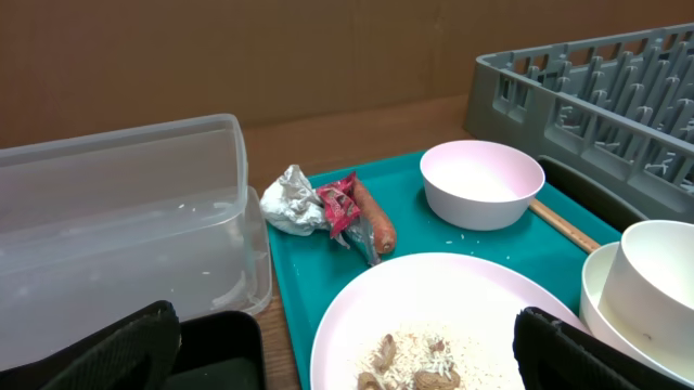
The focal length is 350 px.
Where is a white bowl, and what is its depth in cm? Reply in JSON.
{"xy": [483, 177], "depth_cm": 39.1}
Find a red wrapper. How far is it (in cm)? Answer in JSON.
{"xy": [343, 210], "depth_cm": 30.6}
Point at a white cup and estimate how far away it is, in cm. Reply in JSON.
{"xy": [646, 301], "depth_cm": 20.6}
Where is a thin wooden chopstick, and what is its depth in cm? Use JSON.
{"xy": [560, 223], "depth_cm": 34.3}
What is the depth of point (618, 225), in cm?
33.2
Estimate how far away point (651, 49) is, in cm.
55.9
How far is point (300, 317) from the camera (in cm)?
27.8
